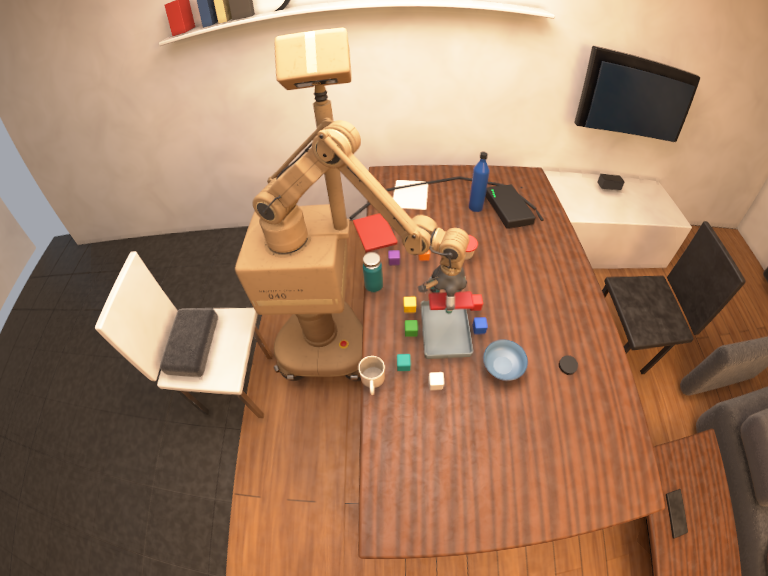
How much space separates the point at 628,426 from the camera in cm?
100.4

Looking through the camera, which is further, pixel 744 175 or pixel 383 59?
pixel 744 175

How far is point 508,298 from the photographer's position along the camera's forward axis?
53.40 inches

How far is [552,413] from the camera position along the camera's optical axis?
1066 mm

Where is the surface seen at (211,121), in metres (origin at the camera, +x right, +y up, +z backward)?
(-1.109, 1.070, -2.064)

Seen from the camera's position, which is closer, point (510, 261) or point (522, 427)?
point (522, 427)

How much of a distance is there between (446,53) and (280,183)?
1409 millimetres

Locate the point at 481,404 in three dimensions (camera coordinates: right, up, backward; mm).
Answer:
(305, -365, -1106)

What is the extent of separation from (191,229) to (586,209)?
297.2 centimetres

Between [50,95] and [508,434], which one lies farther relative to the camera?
[50,95]

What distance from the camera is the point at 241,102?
6.508 feet

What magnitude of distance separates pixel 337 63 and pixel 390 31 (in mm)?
1260

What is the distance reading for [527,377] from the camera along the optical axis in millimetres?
1152

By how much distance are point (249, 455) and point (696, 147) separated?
12.209 feet

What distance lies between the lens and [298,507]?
5.041 ft

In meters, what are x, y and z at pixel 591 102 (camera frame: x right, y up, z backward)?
(1.204, 1.076, -1.753)

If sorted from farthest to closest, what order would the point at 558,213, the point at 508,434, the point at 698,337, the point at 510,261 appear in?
the point at 698,337, the point at 558,213, the point at 510,261, the point at 508,434

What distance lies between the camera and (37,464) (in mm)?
1529

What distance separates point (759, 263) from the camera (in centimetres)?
235.8

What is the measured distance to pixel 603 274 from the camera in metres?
2.35

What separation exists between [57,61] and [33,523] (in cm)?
303.1

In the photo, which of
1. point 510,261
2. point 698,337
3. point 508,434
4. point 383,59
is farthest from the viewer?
point 698,337

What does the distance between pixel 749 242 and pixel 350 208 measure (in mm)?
3981
